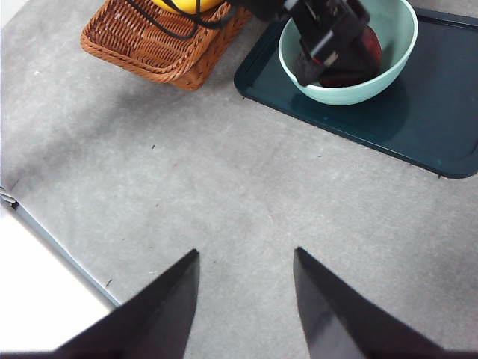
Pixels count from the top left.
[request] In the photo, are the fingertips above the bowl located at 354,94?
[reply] no
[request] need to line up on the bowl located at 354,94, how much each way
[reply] 9.3 cm to the right, 3.4 cm up
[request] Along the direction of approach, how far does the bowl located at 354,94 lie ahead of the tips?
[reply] 19.2 cm
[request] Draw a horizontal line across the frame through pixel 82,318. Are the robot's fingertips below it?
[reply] no
